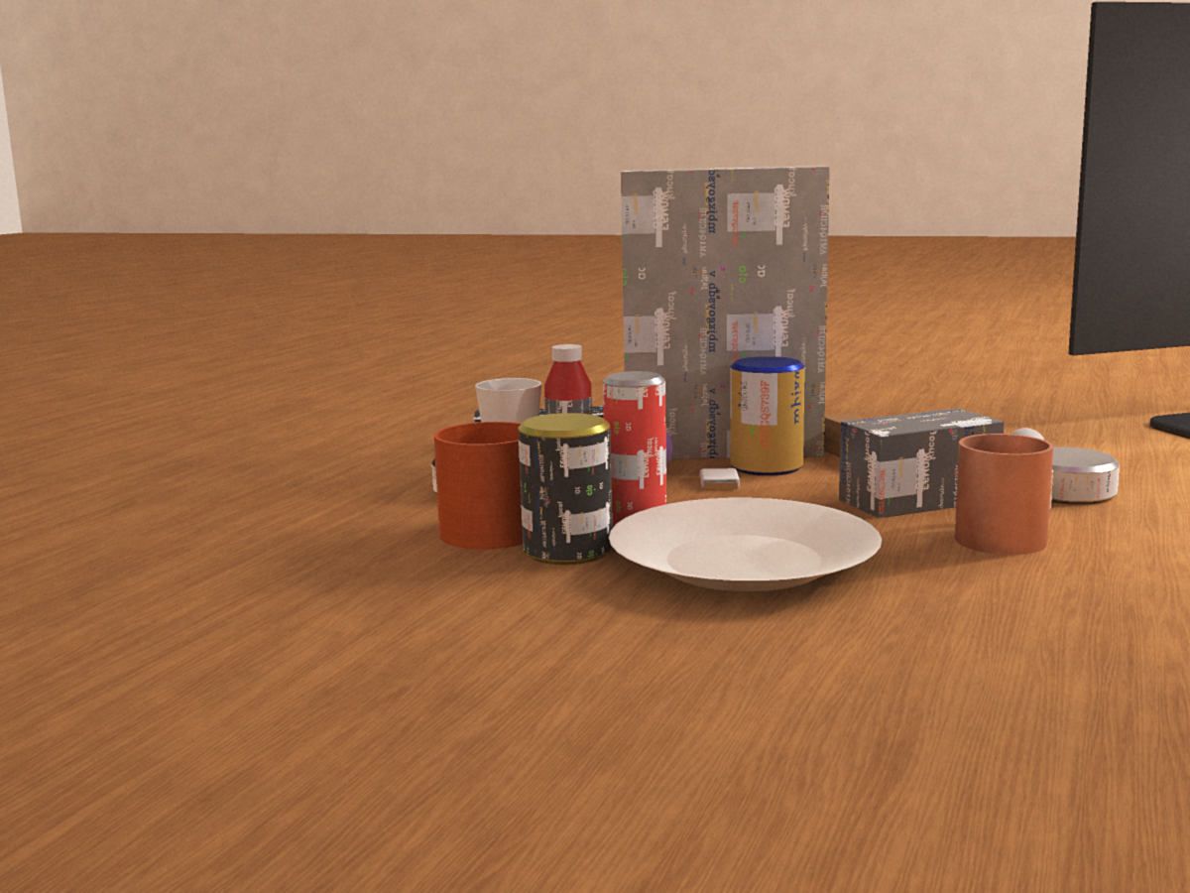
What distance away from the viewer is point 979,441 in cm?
103.4

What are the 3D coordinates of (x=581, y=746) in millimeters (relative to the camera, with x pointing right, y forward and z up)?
(-7, 688, -167)

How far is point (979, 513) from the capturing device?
0.990 metres

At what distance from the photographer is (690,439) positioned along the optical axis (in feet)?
4.291

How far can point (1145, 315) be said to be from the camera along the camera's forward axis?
1.276m

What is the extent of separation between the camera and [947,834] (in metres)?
0.592

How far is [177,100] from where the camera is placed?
5360mm

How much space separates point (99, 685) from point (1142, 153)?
3.499 ft

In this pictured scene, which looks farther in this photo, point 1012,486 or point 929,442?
point 929,442

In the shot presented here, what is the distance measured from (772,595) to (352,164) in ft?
14.807

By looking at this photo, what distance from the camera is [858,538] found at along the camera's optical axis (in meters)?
0.980

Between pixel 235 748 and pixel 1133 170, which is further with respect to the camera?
pixel 1133 170

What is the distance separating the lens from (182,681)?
787 mm

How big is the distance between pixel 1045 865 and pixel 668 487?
672 mm

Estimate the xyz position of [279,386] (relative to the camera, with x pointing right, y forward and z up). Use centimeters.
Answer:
(-45.6, 178.6, 8.7)

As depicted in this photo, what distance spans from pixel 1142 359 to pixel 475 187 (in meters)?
3.447

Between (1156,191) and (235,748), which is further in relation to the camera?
(1156,191)
